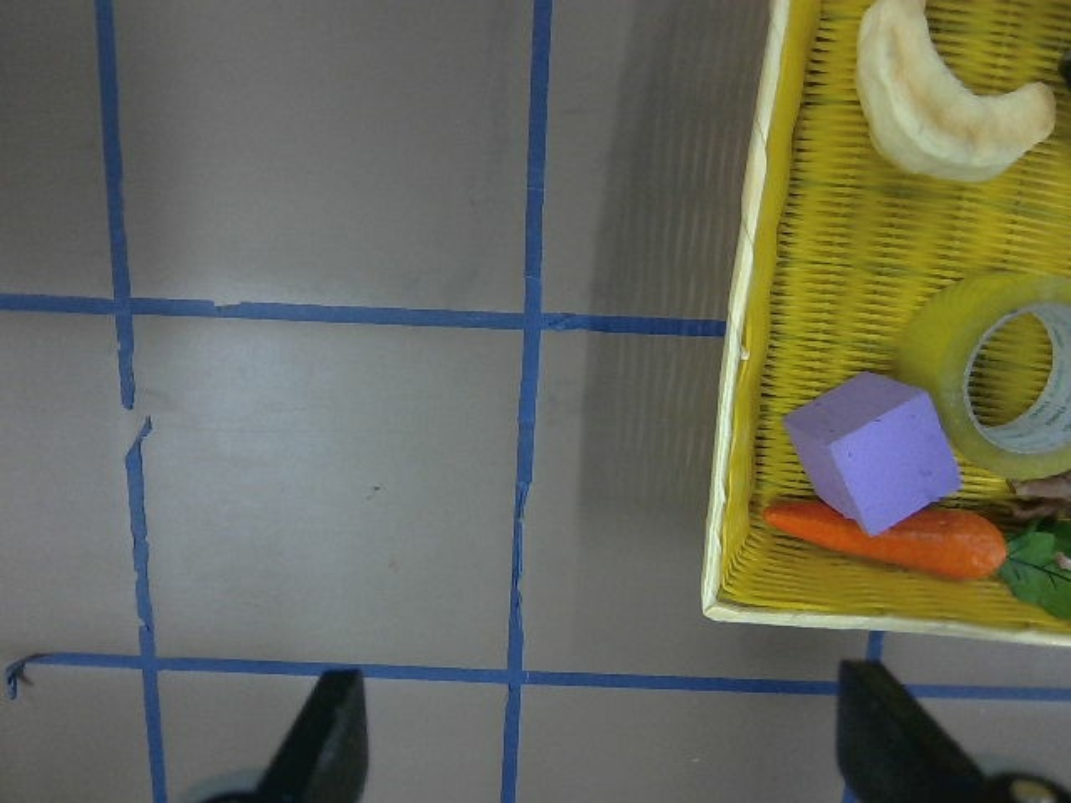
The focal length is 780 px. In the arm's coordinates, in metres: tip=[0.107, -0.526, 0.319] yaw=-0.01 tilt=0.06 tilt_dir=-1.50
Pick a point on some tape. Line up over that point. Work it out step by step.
Tape: pixel (949, 330)
Where the gripper would land: (559, 412)
Offset right in the picture ≈ 0.214 m
Offset up in the picture ≈ 0.049 m
Picture right, in the arm's axes = (cos(yaw), sin(yaw)) = (cos(-0.01), sin(-0.01)) = (1.000, -0.010)
Picture up, in the arm's axes = (-sin(yaw), cos(yaw)) = (0.010, 1.000)
Move = offset right × picture right + offset up × picture up = 0.214 × (1.000, -0.010) + 0.049 × (0.010, 1.000) = (0.214, 0.047) m
Goal = tip + move = (0.107, -0.526) + (0.214, 0.047) = (0.321, -0.479) m
Distance to move = √(0.214² + 0.047²) = 0.219 m
Lined up before moving (within 0.02 m)? 0.219 ≥ 0.02, so no
